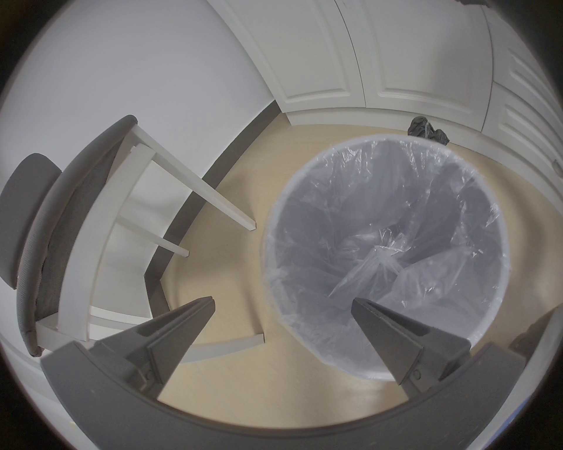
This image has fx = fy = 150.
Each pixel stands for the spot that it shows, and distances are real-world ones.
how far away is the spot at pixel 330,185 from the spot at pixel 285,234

0.084 m or so.

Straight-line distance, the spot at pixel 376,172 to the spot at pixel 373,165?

My estimate is 0.010 m.

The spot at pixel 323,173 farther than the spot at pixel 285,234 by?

By about 0.024 m.

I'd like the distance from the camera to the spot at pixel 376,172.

0.169 m from the camera.

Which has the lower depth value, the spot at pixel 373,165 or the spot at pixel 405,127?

It's the spot at pixel 373,165.

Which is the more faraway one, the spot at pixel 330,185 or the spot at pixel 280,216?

The spot at pixel 330,185 sits farther back.

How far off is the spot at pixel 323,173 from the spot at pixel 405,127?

Just about 0.525 m.

